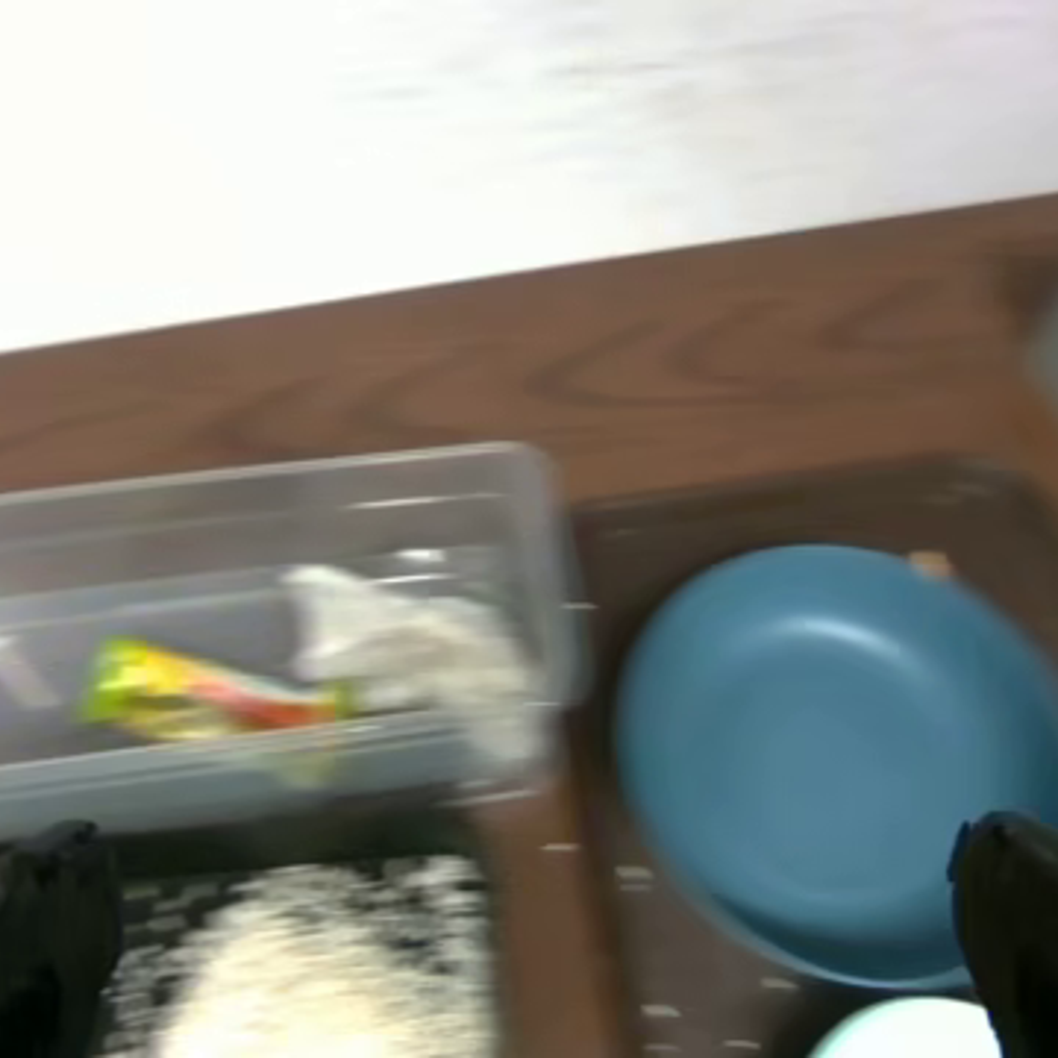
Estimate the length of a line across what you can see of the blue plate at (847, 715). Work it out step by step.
Actual span: about 19.7 cm
Opposite edges: (710, 916), (977, 599)
Apparent span = sqrt((977 - 710)^2 + (916 - 599)^2) = 414 px
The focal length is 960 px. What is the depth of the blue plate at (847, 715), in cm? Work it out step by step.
Distance = focal length * actual span / apparent span = 960 * 19.7 / 414 = 45.7 cm
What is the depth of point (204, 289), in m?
0.61
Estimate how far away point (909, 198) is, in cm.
67.6
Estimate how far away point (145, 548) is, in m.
0.47
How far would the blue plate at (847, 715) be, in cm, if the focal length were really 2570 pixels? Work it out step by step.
Distance = focal length * actual span / apparent span = 2570 * 19.7 / 414 = 122.3 cm
